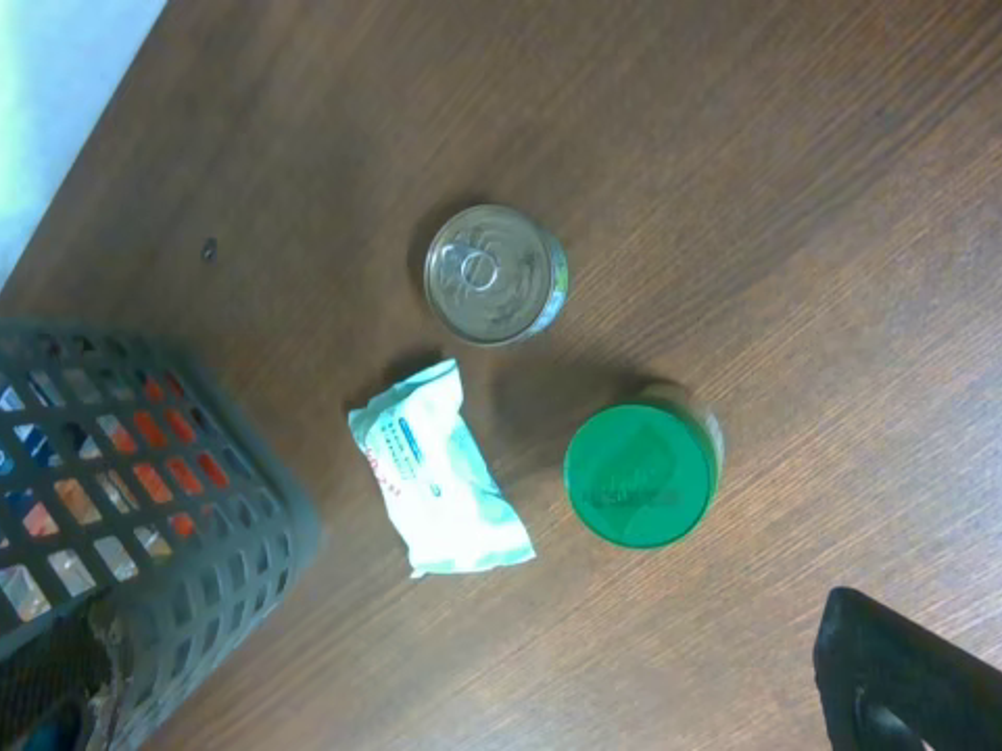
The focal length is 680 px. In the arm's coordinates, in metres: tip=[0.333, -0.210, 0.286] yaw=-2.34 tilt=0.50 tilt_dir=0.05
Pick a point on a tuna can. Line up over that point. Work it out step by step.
Tuna can: at (495, 263)
Spot straight below the gripper: (666, 413)
Gap right in the image ≈ -0.098 m
Gap up in the image ≈ 0.069 m
Image right, in the arm's axes = (cos(yaw), sin(yaw)) = (cos(-2.34), sin(-2.34)) = (-0.696, -0.718)
Image up, in the arm's axes = (-sin(yaw), cos(yaw)) = (0.718, -0.696)
Move = gap right × image right + gap up × image up = -0.098 × (-0.696, -0.718) + 0.069 × (0.718, -0.696) = (0.118, 0.022) m
Target = tip + move = (0.333, -0.210) + (0.118, 0.022) = (0.451, -0.188) m
Distance to move = √(0.118² + 0.022²) = 0.120 m
Lined up before the move (within 0.02 m)? 0.120 ≥ 0.02, so no
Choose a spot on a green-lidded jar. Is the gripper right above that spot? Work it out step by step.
Green-lidded jar: at (643, 459)
Spot straight below the gripper: (666, 413)
Gap right in the image ≈ -0.010 m
Gap up in the image ≈ -0.020 m
Image right, in the arm's axes = (cos(yaw), sin(yaw)) = (cos(-2.34), sin(-2.34)) = (-0.696, -0.718)
Image up, in the arm's axes = (-sin(yaw), cos(yaw)) = (0.718, -0.696)
Move = gap right × image right + gap up × image up = -0.010 × (-0.696, -0.718) + (-0.020) × (0.718, -0.696) = (-0.007, 0.021) m
Target = tip + move = (0.333, -0.210) + (-0.007, 0.021) = (0.326, -0.189) m
Distance to move = √((-0.007)² + 0.021²) = 0.022 m
Lined up (within 0.02 m)? 0.022 ≥ 0.02, so no
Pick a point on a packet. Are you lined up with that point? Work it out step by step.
Packet: at (454, 518)
Spot straight below the gripper: (666, 413)
Gap right in the image ≈ -0.120 m
Gap up in the image ≈ -0.073 m
Image right, in the arm's axes = (cos(yaw), sin(yaw)) = (cos(-2.34), sin(-2.34)) = (-0.696, -0.718)
Image up, in the arm's axes = (-sin(yaw), cos(yaw)) = (0.718, -0.696)
Move = gap right × image right + gap up × image up = -0.120 × (-0.696, -0.718) + (-0.073) × (0.718, -0.696) = (0.031, 0.137) m
Target = tip + move = (0.333, -0.210) + (0.031, 0.137) = (0.364, -0.073) m
Distance to move = √(0.031² + 0.137²) = 0.140 m
Lined up (within 0.02 m)? 0.140 ≥ 0.02, so no
